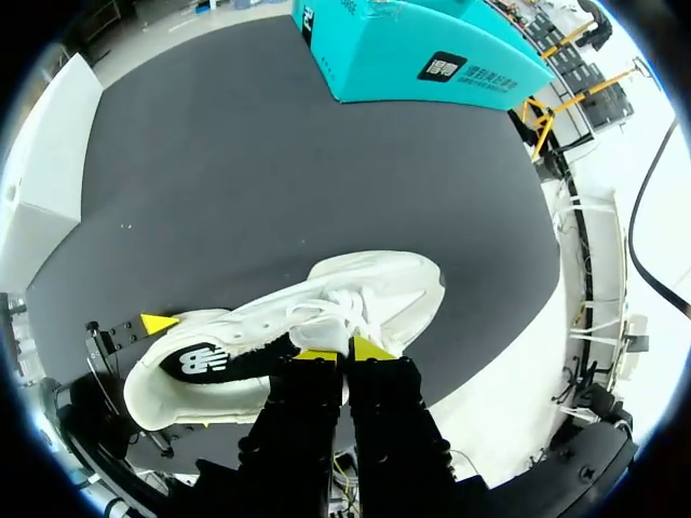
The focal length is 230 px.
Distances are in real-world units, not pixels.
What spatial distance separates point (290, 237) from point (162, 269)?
0.489ft

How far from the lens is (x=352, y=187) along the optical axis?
0.238 m

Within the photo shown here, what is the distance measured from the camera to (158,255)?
185mm

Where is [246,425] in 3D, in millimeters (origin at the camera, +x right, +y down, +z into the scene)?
(-114, 198, 190)

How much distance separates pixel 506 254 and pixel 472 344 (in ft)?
0.479

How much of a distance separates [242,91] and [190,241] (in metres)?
0.200

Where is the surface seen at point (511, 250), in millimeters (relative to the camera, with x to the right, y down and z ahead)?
(258, -4, 290)

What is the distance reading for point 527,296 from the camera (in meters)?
0.296

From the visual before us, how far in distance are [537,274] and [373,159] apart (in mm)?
355

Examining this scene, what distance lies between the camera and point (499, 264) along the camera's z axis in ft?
0.922

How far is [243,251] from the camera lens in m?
0.208

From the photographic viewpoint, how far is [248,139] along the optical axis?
21.7cm

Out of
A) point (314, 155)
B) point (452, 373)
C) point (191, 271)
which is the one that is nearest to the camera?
point (191, 271)

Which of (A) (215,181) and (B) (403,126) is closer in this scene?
(A) (215,181)

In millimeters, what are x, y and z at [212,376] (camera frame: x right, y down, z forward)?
(-122, 112, 161)

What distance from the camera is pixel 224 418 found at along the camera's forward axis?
4.99 inches

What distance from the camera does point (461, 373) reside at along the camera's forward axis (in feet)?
0.838

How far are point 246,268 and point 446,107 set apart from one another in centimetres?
36.6

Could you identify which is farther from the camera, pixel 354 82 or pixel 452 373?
pixel 452 373

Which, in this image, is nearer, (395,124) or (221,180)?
(221,180)

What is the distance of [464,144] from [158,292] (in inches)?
17.65

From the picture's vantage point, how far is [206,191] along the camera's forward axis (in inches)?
7.99

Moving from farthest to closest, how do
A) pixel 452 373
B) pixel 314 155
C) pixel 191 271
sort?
1. pixel 452 373
2. pixel 314 155
3. pixel 191 271
